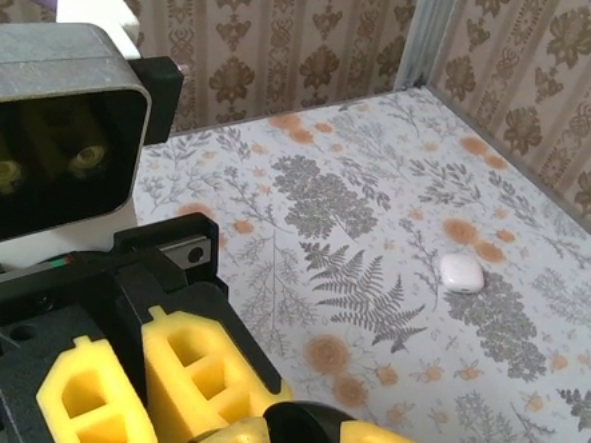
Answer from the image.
How far is the spot at pixel (106, 79) from where the picture was taken, in millimeters? Digits only. -> 105
How far into the scene is the spot at pixel (479, 418), counting from the camera, in millimeters? Digits only. -> 444
For the log: distance between the spot at pixel (6, 44) and the spot at pixel (20, 164), in millimeters? Digits only. -> 23
Judging from the image, how far is the spot at pixel (347, 122) from the spot at pixel (479, 418), in millimeters? Digits only. -> 440
distance from the spot at pixel (556, 384) to the spot at pixel (106, 79), in millimeters? Digits only. -> 500
how much further is the spot at pixel (347, 122) than the spot at pixel (20, 164) from the cam
(Unit: millimeters) Digits only. -> 637
